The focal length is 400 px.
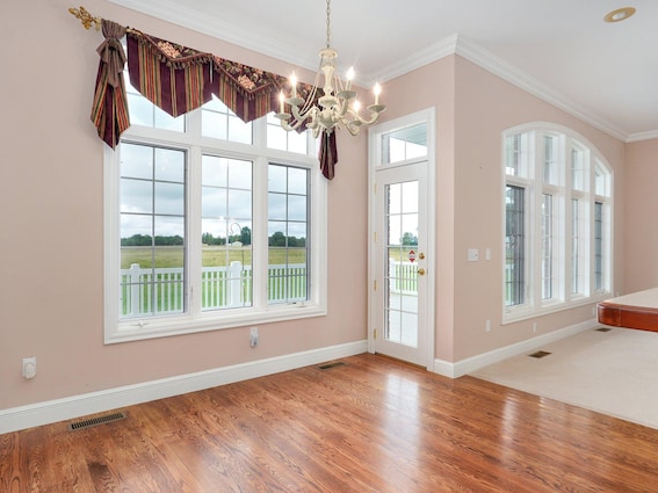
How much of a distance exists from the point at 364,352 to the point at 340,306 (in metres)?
0.65

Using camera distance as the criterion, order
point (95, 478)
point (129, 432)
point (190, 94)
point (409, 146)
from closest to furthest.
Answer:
point (95, 478)
point (129, 432)
point (190, 94)
point (409, 146)

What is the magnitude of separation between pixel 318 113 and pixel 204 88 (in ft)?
4.47

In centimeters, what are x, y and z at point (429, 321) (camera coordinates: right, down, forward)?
(99, 75, 401)

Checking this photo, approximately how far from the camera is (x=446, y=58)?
387cm

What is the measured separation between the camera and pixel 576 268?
20.0 feet

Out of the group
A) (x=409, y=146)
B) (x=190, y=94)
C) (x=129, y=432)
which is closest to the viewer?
(x=129, y=432)

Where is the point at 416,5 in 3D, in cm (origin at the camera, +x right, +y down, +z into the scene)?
(69, -191, 321)

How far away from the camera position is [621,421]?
9.61 ft

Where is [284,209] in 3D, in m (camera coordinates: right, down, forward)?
(-0.45, -0.38, 4.05)

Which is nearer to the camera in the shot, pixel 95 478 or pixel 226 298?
pixel 95 478

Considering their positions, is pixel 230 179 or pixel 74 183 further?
pixel 230 179

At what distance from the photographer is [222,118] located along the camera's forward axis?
11.9 ft

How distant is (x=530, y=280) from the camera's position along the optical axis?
494cm

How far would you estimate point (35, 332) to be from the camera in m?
2.63

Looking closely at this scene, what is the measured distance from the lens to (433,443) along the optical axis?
254 cm

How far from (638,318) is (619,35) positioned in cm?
372

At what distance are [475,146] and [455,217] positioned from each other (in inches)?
31.6

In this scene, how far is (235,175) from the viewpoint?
147 inches

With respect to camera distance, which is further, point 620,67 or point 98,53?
point 620,67

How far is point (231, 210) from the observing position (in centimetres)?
369

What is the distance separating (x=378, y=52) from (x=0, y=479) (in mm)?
4328

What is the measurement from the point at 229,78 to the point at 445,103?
203cm
